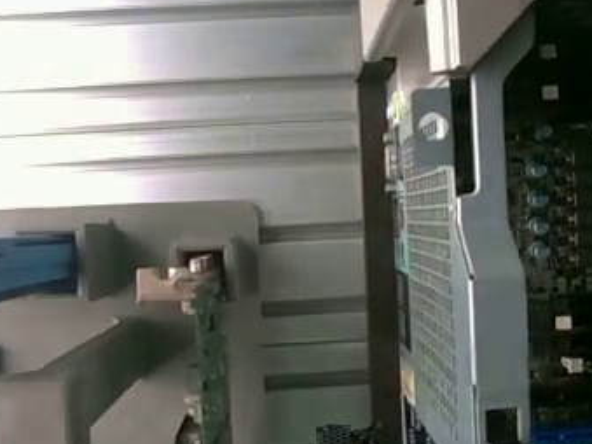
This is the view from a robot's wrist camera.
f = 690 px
point (447, 48) depth from viewpoint = 8.2 inches
point (201, 352) depth estimate = 11.3 inches
lens-to-point (406, 158) distance = 12.1 inches
point (131, 4) depth estimate = 14.6 inches
point (201, 352) → point (517, 282) length = 5.5 inches
